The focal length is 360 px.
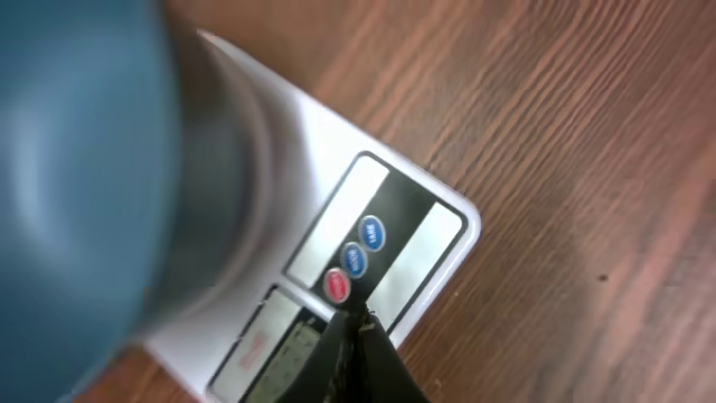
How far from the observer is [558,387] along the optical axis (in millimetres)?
155

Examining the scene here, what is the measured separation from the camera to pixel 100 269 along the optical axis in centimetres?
16.6

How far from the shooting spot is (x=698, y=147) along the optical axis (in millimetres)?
143

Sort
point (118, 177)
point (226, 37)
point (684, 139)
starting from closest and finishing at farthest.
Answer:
point (684, 139) → point (118, 177) → point (226, 37)

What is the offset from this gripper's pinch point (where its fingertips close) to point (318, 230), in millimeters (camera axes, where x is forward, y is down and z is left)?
(67, -21, 17)

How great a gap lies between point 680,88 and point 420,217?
116 mm

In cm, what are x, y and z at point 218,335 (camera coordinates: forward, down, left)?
(17.4, 6.4, 6.8)

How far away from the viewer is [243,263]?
16.9 centimetres

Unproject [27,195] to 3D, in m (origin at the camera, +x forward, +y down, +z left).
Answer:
(0.172, -0.003, 0.159)

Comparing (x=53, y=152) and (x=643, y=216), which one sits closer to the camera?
(x=643, y=216)

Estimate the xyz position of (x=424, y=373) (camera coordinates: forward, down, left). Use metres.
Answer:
(0.170, 0.080, -0.030)

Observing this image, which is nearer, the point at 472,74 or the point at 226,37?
the point at 472,74

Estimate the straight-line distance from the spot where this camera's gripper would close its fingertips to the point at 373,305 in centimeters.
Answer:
6.6

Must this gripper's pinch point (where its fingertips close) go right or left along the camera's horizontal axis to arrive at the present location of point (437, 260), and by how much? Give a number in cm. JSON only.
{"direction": "right", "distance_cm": 3.4}

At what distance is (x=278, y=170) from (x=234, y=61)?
58 mm

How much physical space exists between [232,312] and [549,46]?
0.188 metres

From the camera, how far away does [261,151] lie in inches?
6.20

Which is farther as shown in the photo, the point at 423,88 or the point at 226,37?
the point at 226,37

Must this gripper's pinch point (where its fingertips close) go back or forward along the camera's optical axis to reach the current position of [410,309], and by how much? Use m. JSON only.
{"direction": "forward", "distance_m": 0.063}

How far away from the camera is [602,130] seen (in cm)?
15.1

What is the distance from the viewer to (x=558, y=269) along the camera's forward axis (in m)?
0.155

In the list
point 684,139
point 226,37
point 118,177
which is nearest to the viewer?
point 684,139

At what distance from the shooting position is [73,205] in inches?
6.74

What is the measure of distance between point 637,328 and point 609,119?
0.286ft

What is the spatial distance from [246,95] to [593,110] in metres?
0.149

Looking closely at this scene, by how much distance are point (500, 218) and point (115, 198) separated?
176 mm

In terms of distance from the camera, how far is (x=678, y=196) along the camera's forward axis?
5.68 inches
